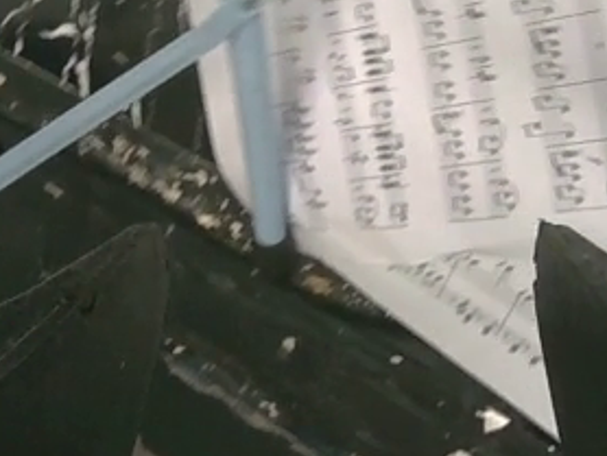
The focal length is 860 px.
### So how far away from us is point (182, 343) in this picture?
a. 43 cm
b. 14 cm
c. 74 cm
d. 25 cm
a. 43 cm

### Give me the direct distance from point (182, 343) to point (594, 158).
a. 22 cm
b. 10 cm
a. 22 cm

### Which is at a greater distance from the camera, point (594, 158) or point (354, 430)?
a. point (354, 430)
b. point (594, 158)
a. point (354, 430)

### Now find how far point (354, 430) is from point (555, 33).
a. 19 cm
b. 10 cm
a. 19 cm

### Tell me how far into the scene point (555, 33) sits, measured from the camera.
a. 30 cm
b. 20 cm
a. 30 cm

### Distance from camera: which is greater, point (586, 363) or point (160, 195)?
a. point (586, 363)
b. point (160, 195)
b. point (160, 195)

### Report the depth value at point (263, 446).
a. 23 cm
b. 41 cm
b. 41 cm

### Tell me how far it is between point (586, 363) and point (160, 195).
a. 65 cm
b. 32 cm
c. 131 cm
b. 32 cm

